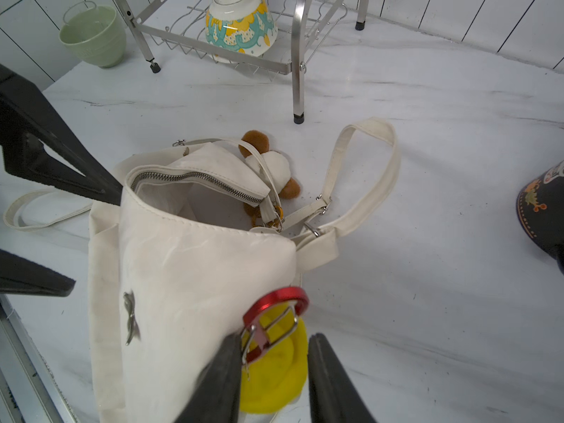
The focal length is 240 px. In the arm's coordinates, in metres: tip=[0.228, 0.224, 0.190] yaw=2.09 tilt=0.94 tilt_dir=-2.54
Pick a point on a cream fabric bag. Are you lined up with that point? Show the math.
Cream fabric bag: pixel (195, 270)
Spot straight below the gripper: (294, 343)
Error right in the image ≈ -0.035 m
Error up in the image ≈ 0.028 m
Image right, in the arm's axes = (cos(yaw), sin(yaw)) = (cos(2.09), sin(2.09)) = (-0.496, 0.868)
Image up, in the arm's axes = (-sin(yaw), cos(yaw)) = (-0.868, -0.496)
Move = error right * image right + error up * image up = -0.035 * (-0.496, 0.868) + 0.028 * (-0.868, -0.496) = (-0.007, -0.044) m
Goal = tip + move = (0.228, 0.224) + (-0.007, -0.044) = (0.221, 0.180) m
Distance to move = sqrt((-0.007)^2 + (-0.044)^2) = 0.045 m
Lined up (within 0.02 m)? 0.045 >= 0.02, so no
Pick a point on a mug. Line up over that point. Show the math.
Mug: pixel (548, 201)
Spot straight below the gripper: (294, 343)
Error right in the image ≈ 0.257 m
Error up in the image ≈ 0.118 m
Image right, in the arm's axes = (cos(yaw), sin(yaw)) = (cos(2.09), sin(2.09)) = (-0.496, 0.868)
Image up, in the arm's axes = (-sin(yaw), cos(yaw)) = (-0.868, -0.496)
Move = error right * image right + error up * image up = 0.257 * (-0.496, 0.868) + 0.118 * (-0.868, -0.496) = (-0.230, 0.165) m
Goal = tip + move = (0.228, 0.224) + (-0.230, 0.165) = (-0.002, 0.389) m
Distance to move = sqrt((-0.230)^2 + 0.165^2) = 0.283 m
Lined up before moving (within 0.02 m)? 0.283 >= 0.02, so no
